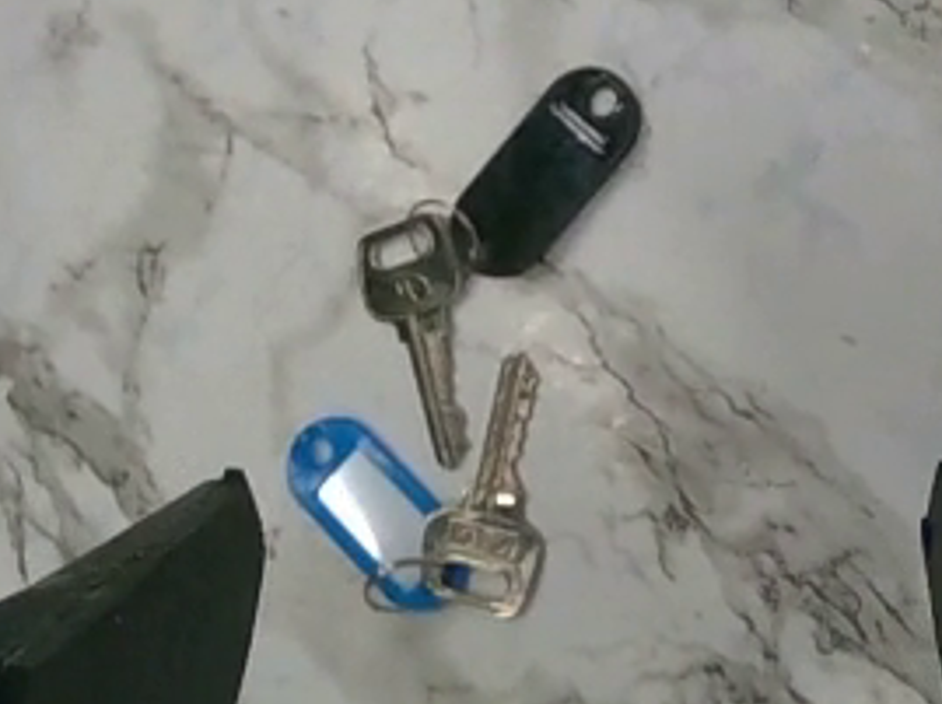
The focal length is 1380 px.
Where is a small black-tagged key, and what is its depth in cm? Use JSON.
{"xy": [579, 131], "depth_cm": 27.7}
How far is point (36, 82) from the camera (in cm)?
32.9
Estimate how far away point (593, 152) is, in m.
0.28
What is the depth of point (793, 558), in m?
0.26
